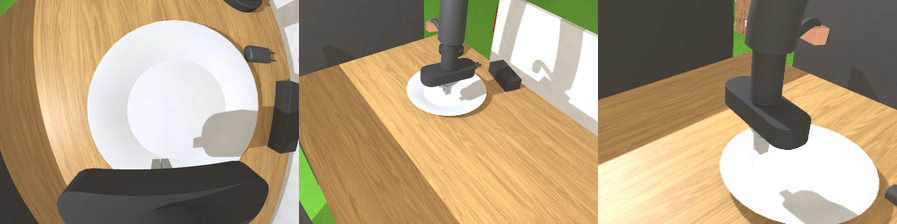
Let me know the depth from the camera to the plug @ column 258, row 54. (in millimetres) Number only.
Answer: 160
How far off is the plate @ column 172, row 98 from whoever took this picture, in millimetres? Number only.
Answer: 188
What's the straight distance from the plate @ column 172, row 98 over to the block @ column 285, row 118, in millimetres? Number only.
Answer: 185
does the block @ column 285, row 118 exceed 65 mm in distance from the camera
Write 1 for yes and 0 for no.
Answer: 1
